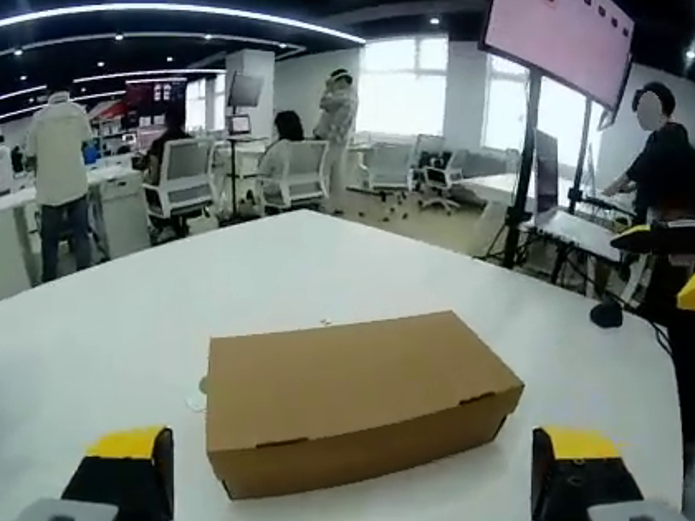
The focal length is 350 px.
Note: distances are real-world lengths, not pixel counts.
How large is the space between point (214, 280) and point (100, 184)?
7.991 ft

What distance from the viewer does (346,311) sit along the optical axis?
60.3cm

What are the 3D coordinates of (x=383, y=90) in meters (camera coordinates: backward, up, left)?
(-5.173, 2.763, -0.572)

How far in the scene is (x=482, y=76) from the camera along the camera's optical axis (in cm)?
408.4

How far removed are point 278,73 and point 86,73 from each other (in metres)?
3.958

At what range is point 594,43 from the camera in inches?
25.80

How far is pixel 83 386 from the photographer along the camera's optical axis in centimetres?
36.6

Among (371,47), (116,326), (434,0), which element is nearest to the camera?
(116,326)

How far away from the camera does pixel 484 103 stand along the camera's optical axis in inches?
164.08

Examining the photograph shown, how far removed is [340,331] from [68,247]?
312.9 centimetres

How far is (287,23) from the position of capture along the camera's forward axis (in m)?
4.234

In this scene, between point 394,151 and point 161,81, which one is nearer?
point 161,81

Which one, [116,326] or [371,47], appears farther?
[371,47]

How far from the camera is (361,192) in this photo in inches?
192.05

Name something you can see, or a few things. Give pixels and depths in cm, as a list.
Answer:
- pink screen (555, 14): 59.2 cm
- white table (343, 283): 70.5 cm

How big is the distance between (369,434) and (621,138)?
4.555 metres

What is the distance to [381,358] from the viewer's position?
339 mm

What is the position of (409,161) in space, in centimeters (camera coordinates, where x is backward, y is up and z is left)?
(-383.1, 113.2, -70.3)
